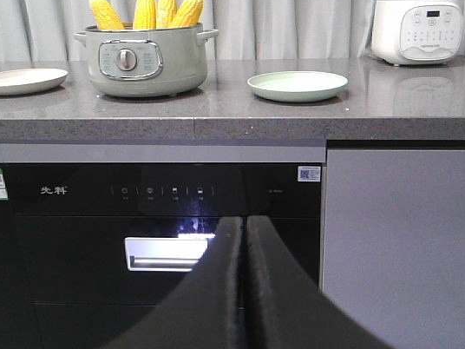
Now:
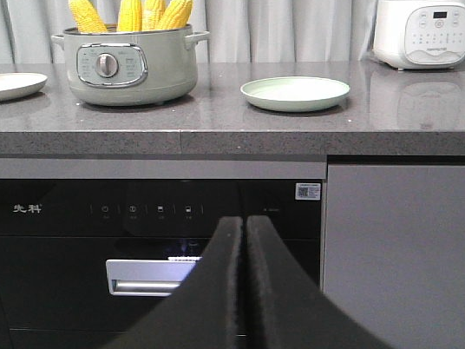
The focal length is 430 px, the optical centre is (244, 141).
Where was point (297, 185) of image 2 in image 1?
[299, 168]
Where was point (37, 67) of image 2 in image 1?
[54, 64]
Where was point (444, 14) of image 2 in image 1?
[437, 13]
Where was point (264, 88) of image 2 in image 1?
[269, 82]
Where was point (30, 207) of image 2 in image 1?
[56, 188]
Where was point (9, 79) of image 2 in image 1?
[32, 74]
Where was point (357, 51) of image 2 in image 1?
[356, 49]
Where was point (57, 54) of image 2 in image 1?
[73, 52]
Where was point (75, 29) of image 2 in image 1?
[96, 27]
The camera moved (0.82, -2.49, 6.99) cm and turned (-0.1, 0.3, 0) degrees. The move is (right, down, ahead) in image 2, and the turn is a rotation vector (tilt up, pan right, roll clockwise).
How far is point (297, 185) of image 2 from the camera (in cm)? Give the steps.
Same point in image 1: (299, 168)
Lens distortion: small
With the camera's turn undone = (299, 168) rotated by (0.1, -0.3, 0) degrees = (297, 167)
Shift in y = 167 - 185 = -18 px
Pixels from centre = 167 - 141 = 26 px
Depth = (focal length * move down - pixels from centre * move ahead) / shift = (430 * (-2.49) - 26 * 6.99) / (-18) = (-1070.7 - 181.74) / (-18) = -1252.44 / (-18) = 69.6 cm
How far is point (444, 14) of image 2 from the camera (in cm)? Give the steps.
Same point in image 1: (437, 13)
Lens distortion: small
With the camera's turn undone = (437, 13) rotated by (0.1, -0.3, 0) degrees = (434, 12)
Shift in x = 434 - 444 = -10 px
Pixels from centre = 434 - 244 = 190 px
Depth = (focal length * move right - pixels from centre * move ahead) / shift = (430 * 0.82 - 190 * 6.99) / (-10) = (352.6 - 1328.1) / (-10) = -975.5 / (-10) = 97.5 cm
